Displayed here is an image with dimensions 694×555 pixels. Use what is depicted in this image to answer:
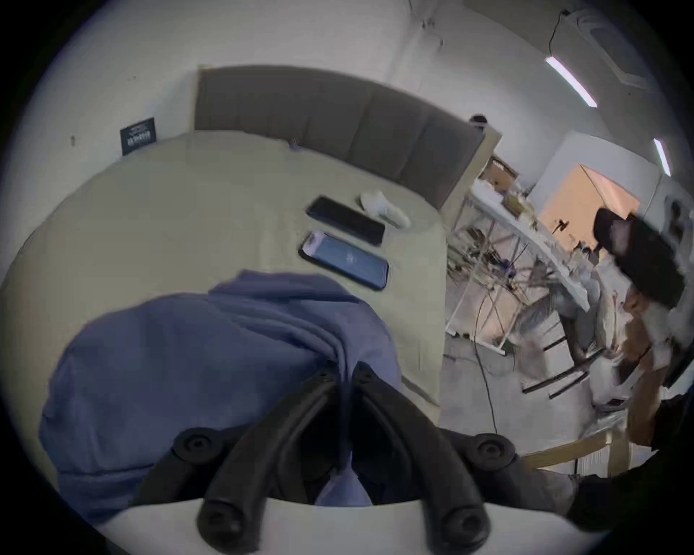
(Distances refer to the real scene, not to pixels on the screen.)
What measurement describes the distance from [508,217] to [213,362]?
84.4cm

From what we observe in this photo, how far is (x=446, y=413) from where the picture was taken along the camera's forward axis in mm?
836

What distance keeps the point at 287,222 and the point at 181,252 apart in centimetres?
18.0

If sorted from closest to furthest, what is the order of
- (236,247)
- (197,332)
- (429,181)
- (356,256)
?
(197,332) < (236,247) < (356,256) < (429,181)

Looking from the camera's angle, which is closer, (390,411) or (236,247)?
(390,411)

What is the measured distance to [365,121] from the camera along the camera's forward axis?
1.489ft

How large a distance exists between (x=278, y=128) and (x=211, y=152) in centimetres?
22.6

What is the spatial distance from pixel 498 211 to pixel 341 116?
22.86 inches

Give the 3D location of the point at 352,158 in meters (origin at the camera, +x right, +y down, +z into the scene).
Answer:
(0.015, -0.348, 0.530)

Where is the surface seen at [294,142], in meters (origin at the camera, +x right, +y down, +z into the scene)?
(-0.158, -0.407, 0.517)

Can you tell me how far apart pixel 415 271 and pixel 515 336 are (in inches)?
50.87

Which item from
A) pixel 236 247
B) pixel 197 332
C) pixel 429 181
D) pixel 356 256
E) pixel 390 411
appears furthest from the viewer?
pixel 429 181

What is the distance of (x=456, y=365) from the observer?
3.285 feet

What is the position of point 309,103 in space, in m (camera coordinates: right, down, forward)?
(-0.111, -0.511, 0.448)

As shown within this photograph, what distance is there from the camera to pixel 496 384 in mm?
994

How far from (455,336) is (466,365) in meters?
0.199

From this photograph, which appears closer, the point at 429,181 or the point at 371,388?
the point at 371,388

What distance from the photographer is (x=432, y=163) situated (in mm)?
486

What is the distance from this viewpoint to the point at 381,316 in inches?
11.41

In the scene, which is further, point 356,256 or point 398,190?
point 398,190

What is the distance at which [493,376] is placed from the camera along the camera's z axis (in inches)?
40.16

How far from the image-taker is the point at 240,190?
343mm

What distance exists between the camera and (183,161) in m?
0.359
